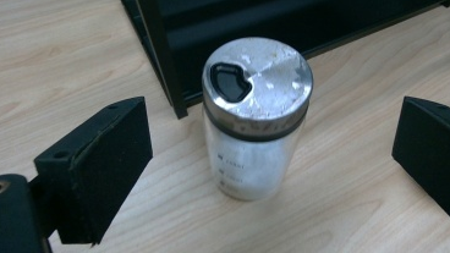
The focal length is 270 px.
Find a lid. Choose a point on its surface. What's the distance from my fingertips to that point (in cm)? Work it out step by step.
Where the fingertips would meet: at (274, 121), depth ≈ 11.2 cm
Lid: at (257, 75), depth ≈ 12.6 cm
Forward = object depth - fingertip depth = 12.6 - 11.2 = 1.4 cm
Right of the fingertips ≈ -0.7 cm
Down from the fingertips ≈ -2.1 cm
Straight-line distance = √(forward² + right² + down²) = √(1.4² + (-0.7)² + (-2.1)²) = 2.6 cm
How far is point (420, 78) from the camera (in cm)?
27.2
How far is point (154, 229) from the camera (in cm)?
17.1
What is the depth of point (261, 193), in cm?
17.7
